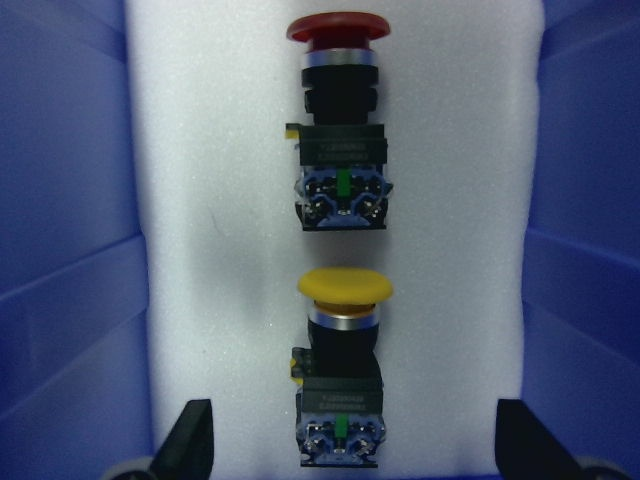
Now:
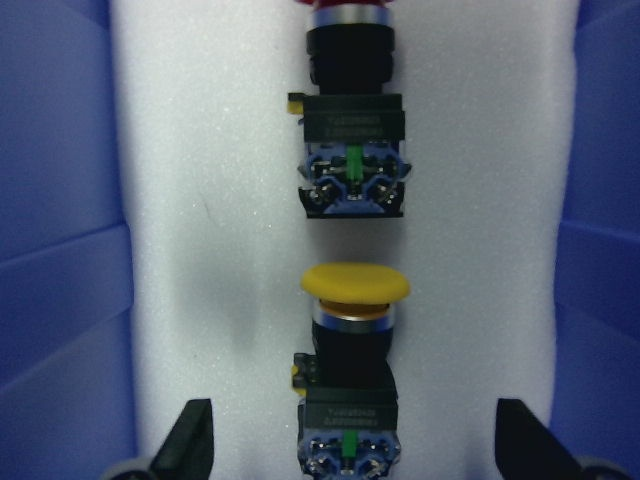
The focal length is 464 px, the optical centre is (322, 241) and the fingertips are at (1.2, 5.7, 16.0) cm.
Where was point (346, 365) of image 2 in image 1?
[338, 357]
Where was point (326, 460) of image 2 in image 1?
[321, 441]
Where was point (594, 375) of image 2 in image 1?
[555, 365]
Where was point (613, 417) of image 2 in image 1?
[570, 402]
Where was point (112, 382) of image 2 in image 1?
[131, 375]
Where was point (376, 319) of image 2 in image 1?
[364, 317]
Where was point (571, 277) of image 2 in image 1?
[536, 279]
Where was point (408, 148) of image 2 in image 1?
[391, 167]
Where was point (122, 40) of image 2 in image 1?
[138, 73]
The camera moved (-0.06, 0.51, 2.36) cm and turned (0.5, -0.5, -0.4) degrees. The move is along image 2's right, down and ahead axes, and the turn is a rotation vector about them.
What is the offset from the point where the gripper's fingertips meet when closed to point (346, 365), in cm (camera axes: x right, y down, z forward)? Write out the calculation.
Match in image 1: (338, 357)
Lens distortion: small
Without the rotation = (338, 357) rotated by (-0.5, 0.5, 0.4) degrees = (341, 361)
Disparity in x = 341 - 346 = -5 px, too small to triangulate
Depth by eye ≈ 16.1 cm
Right of the camera = (x - centre x) * depth / focal length = (346 - 322) * 16.1 / 464 = 0.8 cm
Down from the camera = (y - centre y) * depth / focal length = (365 - 241) * 16.1 / 464 = 4.3 cm
From the fingertips = (right, down, depth) - fingertips = (0.8, 4.3, 16.1) - (1.2, 5.7, 16.0) = (-0.4, -1.4, 0.1) cm
Between the fingers? maybe
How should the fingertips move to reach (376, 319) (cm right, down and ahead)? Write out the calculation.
Match in image 1: (364, 317)
Lens distortion: small
Without the rotation = (364, 317) rotated by (-0.5, 0.5, 0.4) degrees = (368, 322)
Disparity in x = 368 - 376 = -8 px, too small to triangulate
Depth by eye ≈ 15.6 cm
Right of the camera = (x - centre x) * depth / focal length = (376 - 322) * 15.6 / 464 = 1.8 cm
Down from the camera = (y - centre y) * depth / focal length = (319 - 241) * 15.6 / 464 = 2.6 cm
From the fingertips = (right, down, depth) - fingertips = (1.8, 2.6, 15.6) - (1.2, 5.7, 16.0) = (0.6, -3.1, -0.4) cm
Between the fingers? no
